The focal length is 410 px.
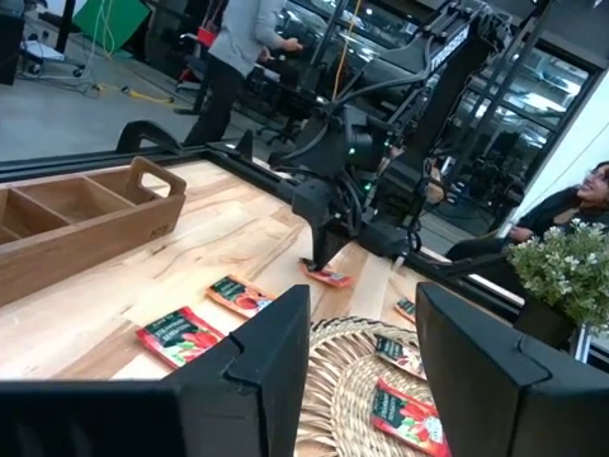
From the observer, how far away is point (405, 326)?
21.08 inches

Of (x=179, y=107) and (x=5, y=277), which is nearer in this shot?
(x=5, y=277)

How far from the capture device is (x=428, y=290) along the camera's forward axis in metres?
0.097

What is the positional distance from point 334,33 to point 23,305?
334.5 centimetres

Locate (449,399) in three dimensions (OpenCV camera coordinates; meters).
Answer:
(0.030, 0.035, 0.081)

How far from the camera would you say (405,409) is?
371 mm

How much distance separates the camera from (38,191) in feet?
1.234

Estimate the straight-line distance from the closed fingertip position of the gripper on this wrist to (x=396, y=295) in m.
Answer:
0.527

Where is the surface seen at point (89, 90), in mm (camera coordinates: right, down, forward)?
(-1913, -1228, 3771)

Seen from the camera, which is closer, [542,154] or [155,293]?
[155,293]

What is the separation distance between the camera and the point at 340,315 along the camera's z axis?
493 millimetres

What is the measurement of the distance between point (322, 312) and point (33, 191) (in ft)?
1.015

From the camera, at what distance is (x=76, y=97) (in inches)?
138.64

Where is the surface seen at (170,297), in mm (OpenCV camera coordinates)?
(-124, 64, 389)

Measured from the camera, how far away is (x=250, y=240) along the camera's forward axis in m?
0.570

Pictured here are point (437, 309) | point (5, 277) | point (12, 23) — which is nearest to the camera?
point (437, 309)

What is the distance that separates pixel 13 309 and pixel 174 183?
0.216 metres

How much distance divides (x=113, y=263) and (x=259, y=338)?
0.369 meters

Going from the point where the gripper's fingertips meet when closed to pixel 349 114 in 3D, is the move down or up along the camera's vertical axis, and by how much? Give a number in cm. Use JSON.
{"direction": "up", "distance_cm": 13.9}

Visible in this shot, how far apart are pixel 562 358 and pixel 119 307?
0.351m

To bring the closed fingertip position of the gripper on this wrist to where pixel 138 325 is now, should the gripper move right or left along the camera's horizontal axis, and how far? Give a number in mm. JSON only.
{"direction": "left", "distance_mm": 151}

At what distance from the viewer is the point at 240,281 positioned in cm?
46.6

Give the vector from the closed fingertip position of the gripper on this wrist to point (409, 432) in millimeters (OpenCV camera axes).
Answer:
(74, 155, 237)

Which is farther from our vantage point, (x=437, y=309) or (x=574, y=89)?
(x=574, y=89)

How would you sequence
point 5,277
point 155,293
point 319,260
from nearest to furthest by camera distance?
1. point 5,277
2. point 155,293
3. point 319,260

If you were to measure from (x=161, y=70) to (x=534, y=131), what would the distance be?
354.0cm

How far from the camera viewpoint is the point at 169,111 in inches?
163.39
